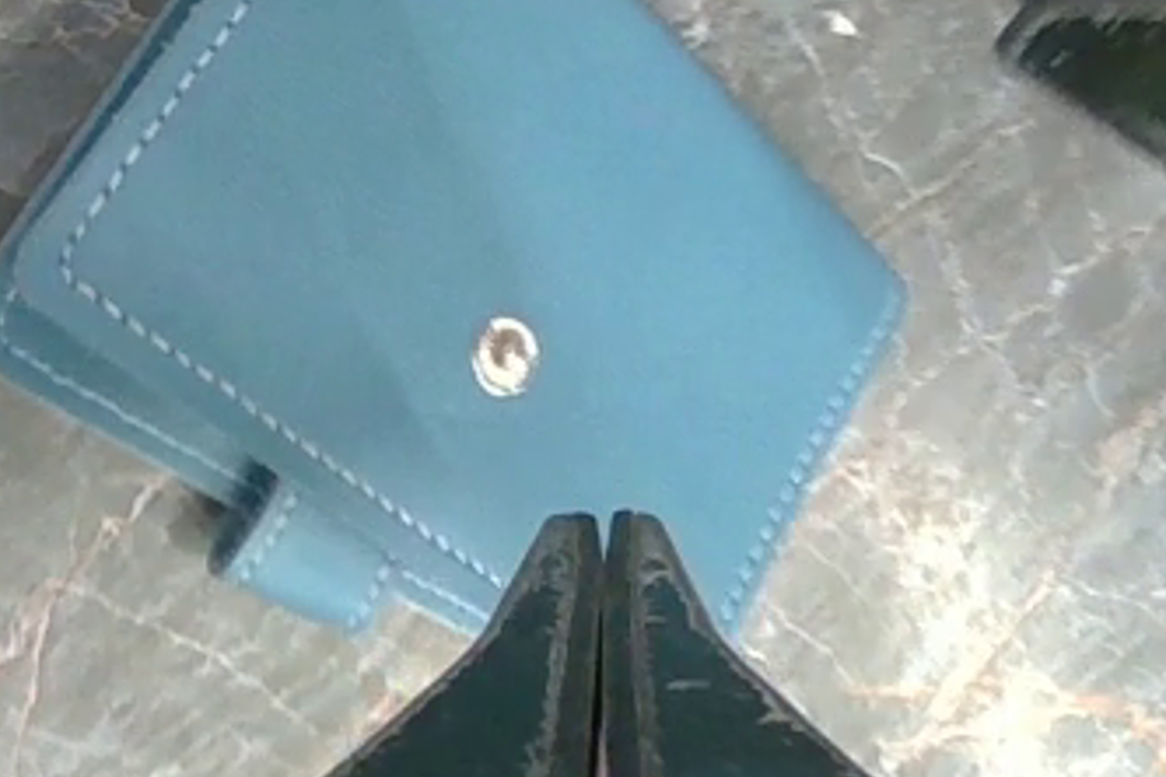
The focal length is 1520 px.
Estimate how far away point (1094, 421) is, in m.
0.274
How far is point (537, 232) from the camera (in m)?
0.176
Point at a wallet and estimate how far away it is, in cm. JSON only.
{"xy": [428, 274], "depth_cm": 16.8}
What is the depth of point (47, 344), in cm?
15.0
